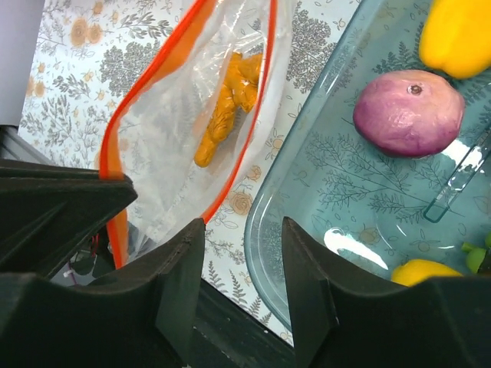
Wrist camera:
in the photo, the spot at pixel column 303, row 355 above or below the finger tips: Below
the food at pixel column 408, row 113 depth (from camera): 21.4 cm
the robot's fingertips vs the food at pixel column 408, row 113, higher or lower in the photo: Lower
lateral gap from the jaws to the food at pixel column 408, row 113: 11.7 cm right
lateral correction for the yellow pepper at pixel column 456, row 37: Right
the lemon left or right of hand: Right
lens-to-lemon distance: 23.5 cm
